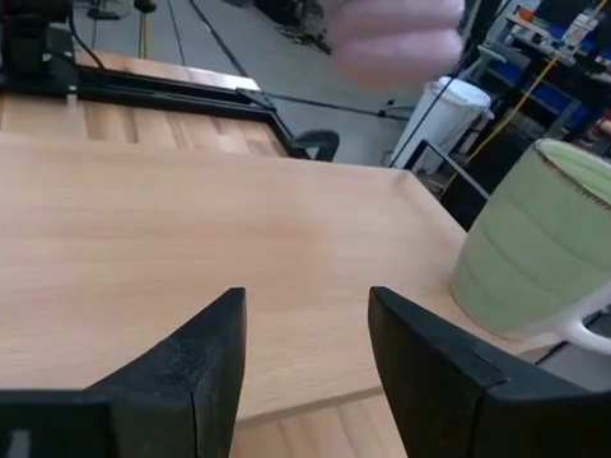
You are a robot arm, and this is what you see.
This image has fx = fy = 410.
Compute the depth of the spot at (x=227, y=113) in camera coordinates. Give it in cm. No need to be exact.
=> ~70 cm
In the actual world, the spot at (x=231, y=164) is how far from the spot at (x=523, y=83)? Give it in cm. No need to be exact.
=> ~308 cm
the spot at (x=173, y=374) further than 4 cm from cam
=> Yes
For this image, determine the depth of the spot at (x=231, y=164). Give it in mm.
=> ~308 mm
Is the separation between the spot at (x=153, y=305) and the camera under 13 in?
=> Yes
